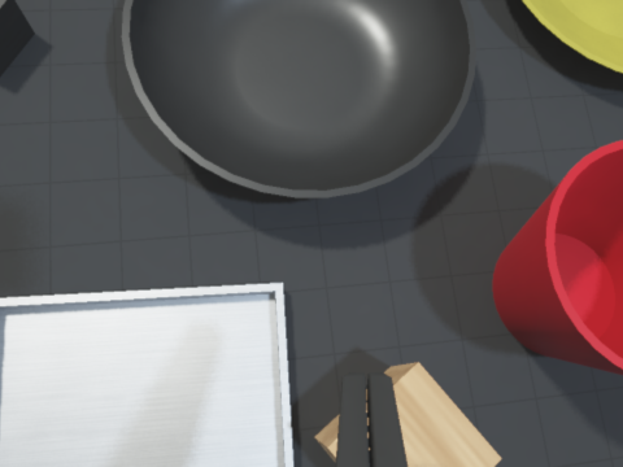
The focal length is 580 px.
the cube at column 427, row 424 distance from pixel column 342, row 123	141 mm
pixel column 238, row 336 observed depth	245 mm
true distance the bowl at column 303, row 86 to pixel column 460, row 167	85 mm
the cube at column 427, row 424 observed depth	204 mm
true distance the tray at column 135, row 379 to pixel column 370, row 71	176 mm
